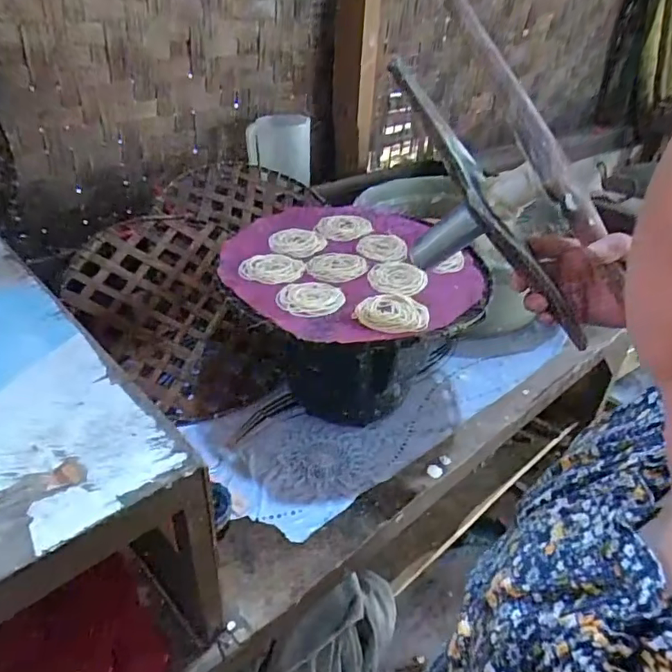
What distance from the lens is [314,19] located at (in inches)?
37.86

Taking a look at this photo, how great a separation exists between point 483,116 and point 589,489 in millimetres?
1332

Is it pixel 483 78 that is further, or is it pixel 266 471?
pixel 483 78

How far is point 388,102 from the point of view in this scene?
1.224m

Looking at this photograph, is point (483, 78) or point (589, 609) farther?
point (483, 78)

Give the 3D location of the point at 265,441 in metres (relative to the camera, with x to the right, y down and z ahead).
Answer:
(-0.097, 0.145, 0.729)

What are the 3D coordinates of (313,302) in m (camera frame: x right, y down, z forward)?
(-0.026, -0.039, 0.622)

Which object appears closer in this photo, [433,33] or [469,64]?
[433,33]

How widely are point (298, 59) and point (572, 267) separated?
2.407 ft

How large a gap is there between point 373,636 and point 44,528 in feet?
1.991

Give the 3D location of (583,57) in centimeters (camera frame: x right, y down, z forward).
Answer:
(70.0, -78.8, 149.7)

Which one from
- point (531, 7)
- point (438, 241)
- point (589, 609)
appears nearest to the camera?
point (589, 609)

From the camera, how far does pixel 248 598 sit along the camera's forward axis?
1.809 ft

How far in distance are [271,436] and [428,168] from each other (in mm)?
719

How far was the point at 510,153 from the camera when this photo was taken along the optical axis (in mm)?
1507

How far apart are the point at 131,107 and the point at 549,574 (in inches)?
36.02

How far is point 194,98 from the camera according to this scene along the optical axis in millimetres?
981

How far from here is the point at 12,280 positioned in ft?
1.925

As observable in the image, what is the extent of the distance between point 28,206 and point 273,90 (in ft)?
1.580

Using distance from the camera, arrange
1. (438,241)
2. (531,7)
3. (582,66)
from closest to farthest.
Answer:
(438,241) < (531,7) < (582,66)

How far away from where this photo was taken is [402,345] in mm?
565

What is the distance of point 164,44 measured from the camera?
90.5 cm

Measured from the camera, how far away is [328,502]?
2.123 ft
